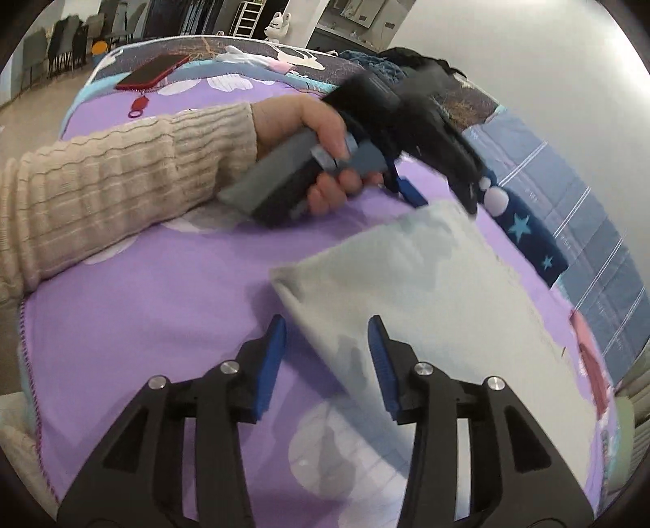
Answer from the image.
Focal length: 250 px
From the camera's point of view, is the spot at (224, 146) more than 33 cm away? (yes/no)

No

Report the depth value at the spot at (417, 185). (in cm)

34 cm

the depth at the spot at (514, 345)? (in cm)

18 cm

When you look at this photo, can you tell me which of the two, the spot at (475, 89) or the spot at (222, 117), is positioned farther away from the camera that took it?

The spot at (475, 89)

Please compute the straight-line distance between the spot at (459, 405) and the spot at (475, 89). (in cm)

147 cm

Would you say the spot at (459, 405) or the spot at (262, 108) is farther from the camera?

The spot at (262, 108)

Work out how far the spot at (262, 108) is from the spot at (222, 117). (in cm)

3 cm

